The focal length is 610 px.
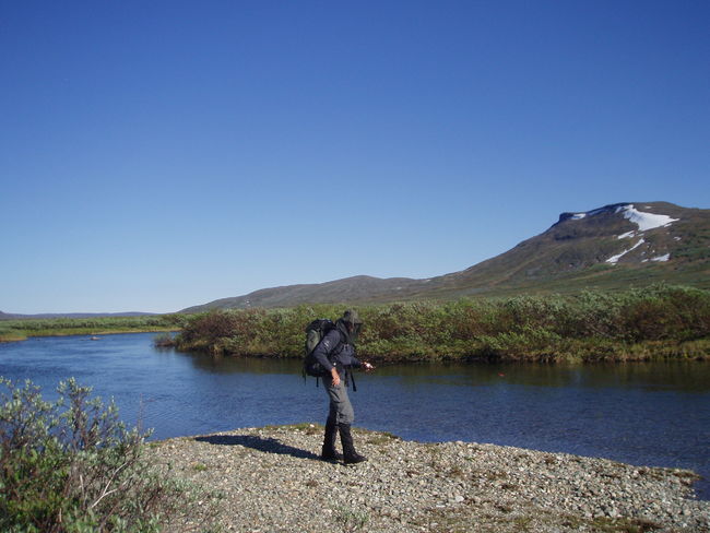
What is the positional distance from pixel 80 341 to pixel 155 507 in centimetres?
7621

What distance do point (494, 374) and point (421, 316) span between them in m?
10.6

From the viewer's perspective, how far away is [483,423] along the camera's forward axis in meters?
19.0

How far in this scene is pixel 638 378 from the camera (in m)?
26.1

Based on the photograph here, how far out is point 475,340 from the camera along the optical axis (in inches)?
1462

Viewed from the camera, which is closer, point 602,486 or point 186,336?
point 602,486

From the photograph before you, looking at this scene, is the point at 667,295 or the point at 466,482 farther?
the point at 667,295

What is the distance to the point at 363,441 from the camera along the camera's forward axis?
48.1 ft

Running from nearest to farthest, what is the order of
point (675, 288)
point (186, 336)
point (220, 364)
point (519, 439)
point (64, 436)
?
1. point (64, 436)
2. point (519, 439)
3. point (675, 288)
4. point (220, 364)
5. point (186, 336)

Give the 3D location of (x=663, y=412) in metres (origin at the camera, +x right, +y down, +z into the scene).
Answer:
(9.63, 4.55, 18.98)

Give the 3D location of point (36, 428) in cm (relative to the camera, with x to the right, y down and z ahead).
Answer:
(-299, 152, 571)

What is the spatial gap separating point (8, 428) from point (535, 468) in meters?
9.67

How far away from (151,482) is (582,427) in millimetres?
14965

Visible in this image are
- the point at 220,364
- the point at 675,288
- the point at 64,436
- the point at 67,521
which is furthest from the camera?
the point at 220,364

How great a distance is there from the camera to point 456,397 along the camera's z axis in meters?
24.0

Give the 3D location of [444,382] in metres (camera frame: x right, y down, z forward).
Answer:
(4.13, 5.40, 28.25)

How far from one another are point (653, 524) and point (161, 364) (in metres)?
40.5

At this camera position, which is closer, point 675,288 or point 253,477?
point 253,477

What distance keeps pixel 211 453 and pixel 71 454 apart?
8.53 meters

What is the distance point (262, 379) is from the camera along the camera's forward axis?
33.4 meters

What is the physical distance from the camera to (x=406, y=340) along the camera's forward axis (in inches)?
1524

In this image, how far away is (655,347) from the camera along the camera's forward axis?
32.3 metres

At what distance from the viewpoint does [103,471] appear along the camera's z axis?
5574 mm
